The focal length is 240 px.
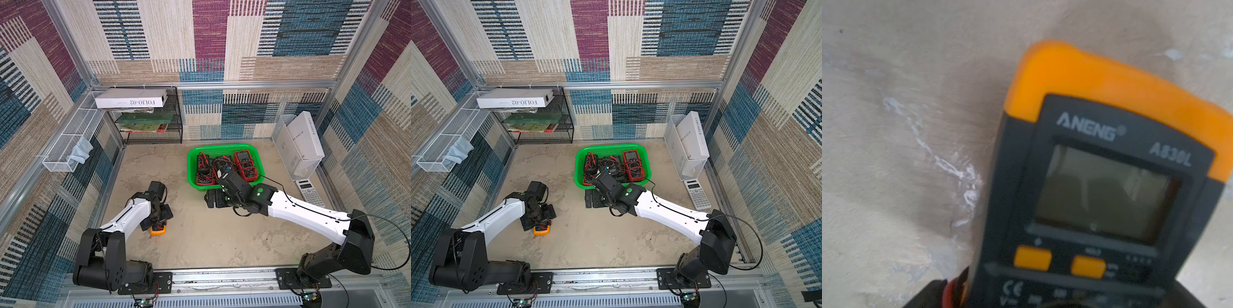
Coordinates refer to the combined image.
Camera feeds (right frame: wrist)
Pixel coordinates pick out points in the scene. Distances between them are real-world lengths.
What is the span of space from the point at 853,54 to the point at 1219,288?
0.19 m

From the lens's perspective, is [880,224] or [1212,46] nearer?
[1212,46]

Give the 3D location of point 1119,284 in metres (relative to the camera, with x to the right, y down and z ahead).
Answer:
(0.028, 0.037, 0.069)

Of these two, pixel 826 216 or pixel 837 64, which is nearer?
pixel 837 64

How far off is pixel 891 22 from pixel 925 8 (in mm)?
14

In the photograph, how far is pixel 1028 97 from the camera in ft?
0.19

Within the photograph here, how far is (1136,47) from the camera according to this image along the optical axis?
0.09 metres

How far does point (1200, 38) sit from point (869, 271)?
177 mm

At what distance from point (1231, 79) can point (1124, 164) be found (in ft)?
0.21

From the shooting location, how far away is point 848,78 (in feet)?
0.34

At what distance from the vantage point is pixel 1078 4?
8.4 centimetres

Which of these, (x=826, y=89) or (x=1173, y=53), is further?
(x=826, y=89)

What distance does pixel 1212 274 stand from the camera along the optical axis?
0.10 meters

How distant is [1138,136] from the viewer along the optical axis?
0.06 metres

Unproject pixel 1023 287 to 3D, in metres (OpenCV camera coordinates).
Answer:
(-0.001, 0.035, 0.067)

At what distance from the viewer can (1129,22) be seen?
0.272 feet

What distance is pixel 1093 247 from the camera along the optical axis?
6.5 cm
